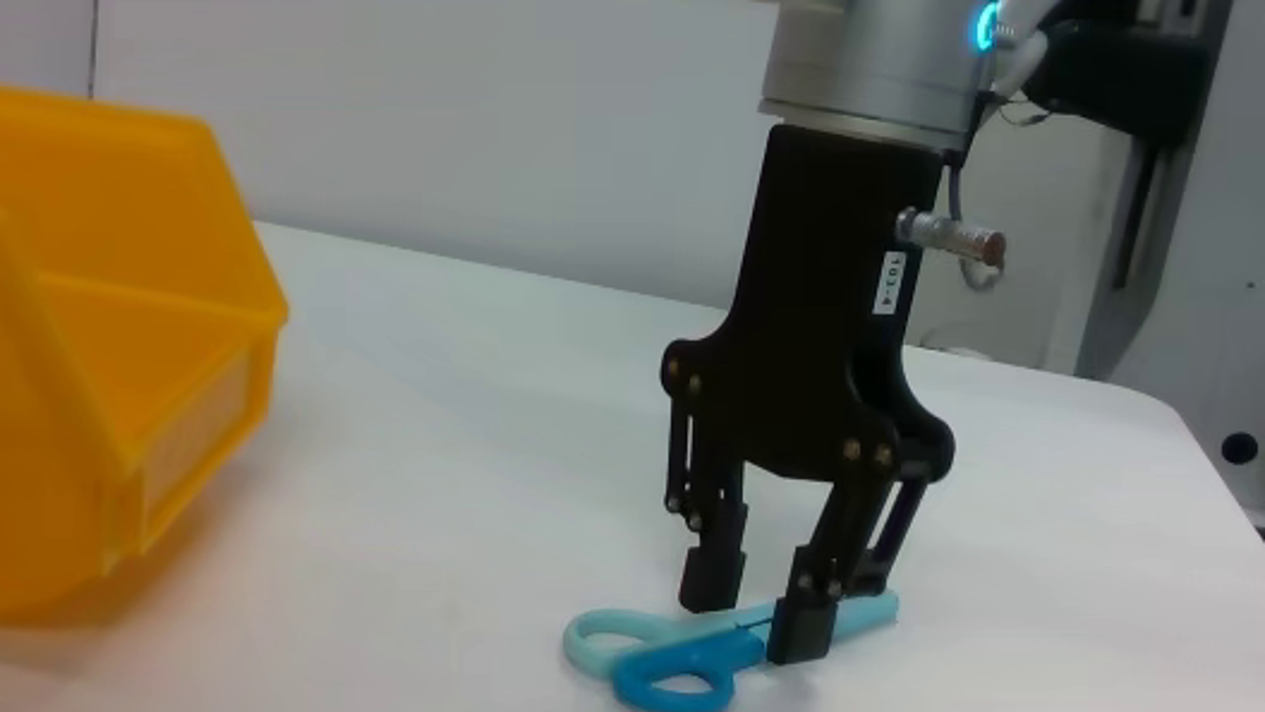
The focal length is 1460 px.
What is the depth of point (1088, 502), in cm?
58.3
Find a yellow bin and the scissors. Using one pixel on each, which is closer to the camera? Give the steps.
Yellow bin: at (27, 284), depth ≈ 35.9 cm
Scissors: at (707, 648), depth ≈ 42.3 cm
Comparison: 35.9 < 42.3
Closer: yellow bin
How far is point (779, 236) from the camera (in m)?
0.390
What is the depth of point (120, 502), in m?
0.379
